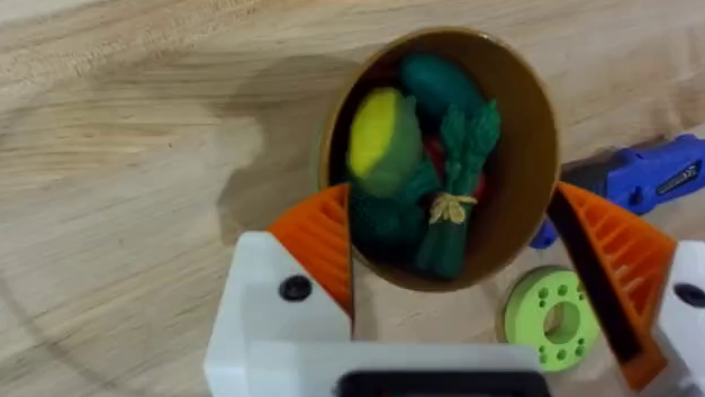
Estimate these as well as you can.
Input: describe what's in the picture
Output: A gripper with orange fingers is over a brown bowl of toy vegetables on a wooden table, with a blue object and a light green ring-shaped part nearby.
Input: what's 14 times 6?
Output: It's 84.
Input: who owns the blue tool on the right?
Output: I can't tell who owns it from the photo.
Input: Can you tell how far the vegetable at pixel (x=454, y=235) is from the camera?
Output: 8.5 inches
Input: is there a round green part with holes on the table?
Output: Yes, a light green ring-shaped part with holes is lying on the table.
